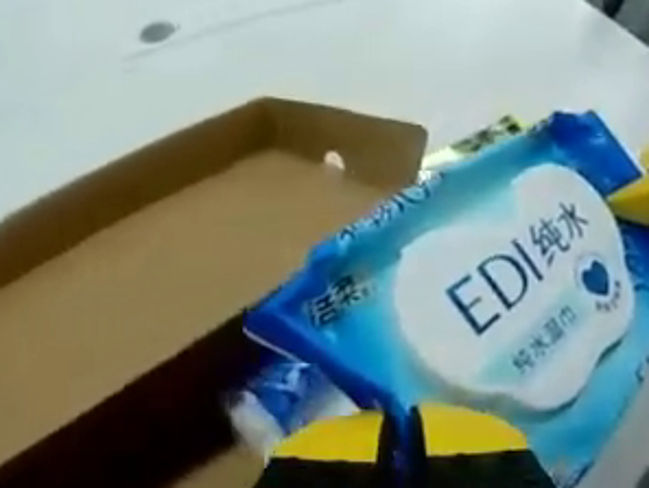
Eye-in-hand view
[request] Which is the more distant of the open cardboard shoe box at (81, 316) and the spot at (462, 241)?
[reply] My answer is the open cardboard shoe box at (81, 316).
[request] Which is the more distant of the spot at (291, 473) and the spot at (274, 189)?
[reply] My answer is the spot at (274, 189).
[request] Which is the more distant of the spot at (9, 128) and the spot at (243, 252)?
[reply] My answer is the spot at (9, 128).
